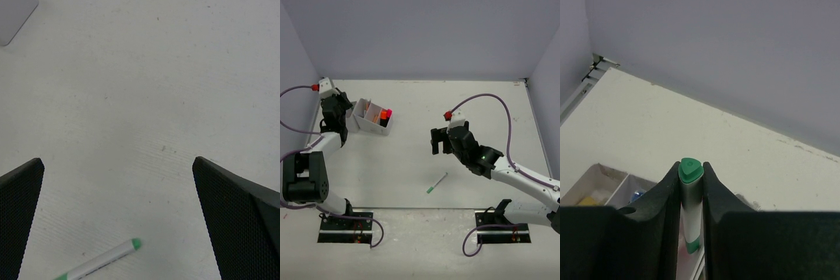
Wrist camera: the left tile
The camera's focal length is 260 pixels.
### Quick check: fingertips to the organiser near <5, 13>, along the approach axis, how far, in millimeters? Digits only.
256

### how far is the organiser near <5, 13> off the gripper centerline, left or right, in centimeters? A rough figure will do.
16 left

